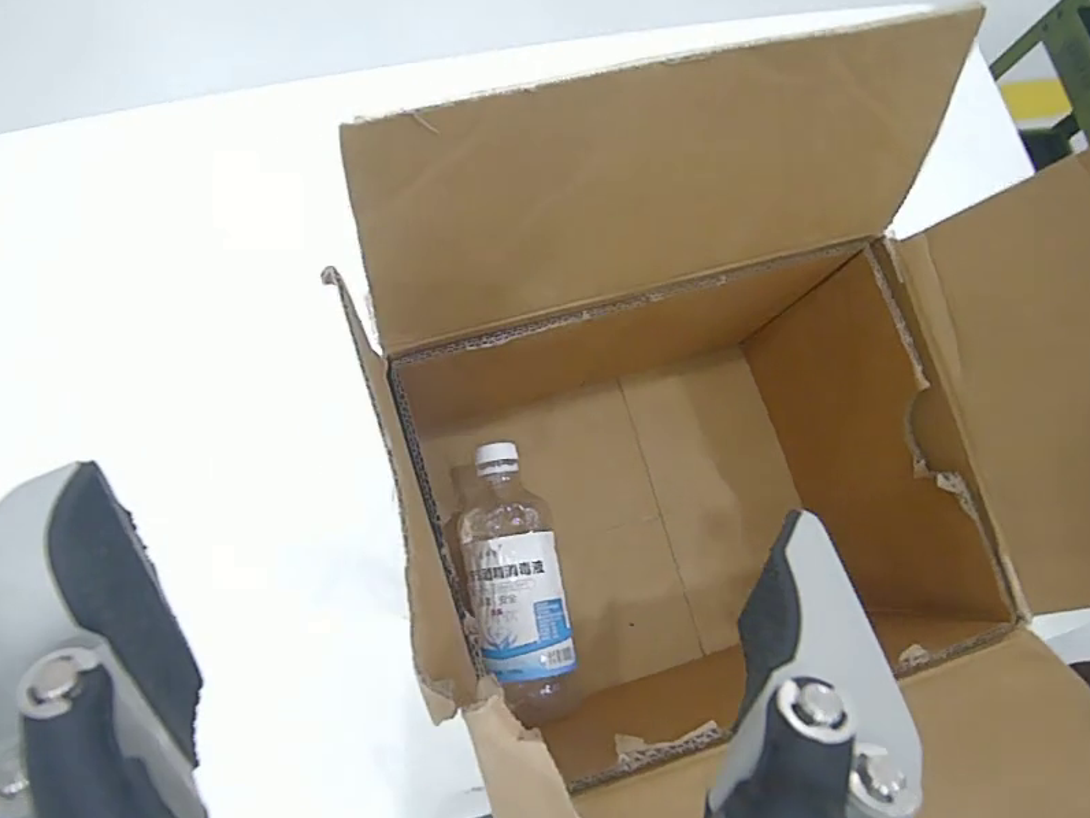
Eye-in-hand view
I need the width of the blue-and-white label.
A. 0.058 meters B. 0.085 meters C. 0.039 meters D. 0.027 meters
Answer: A. 0.058 meters
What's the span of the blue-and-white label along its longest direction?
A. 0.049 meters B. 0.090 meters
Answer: B. 0.090 meters
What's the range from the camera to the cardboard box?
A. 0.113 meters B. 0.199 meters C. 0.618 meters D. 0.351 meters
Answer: D. 0.351 meters
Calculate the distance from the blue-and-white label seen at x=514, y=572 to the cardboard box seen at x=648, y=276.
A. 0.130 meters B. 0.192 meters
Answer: B. 0.192 meters
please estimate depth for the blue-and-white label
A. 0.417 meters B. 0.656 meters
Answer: A. 0.417 meters
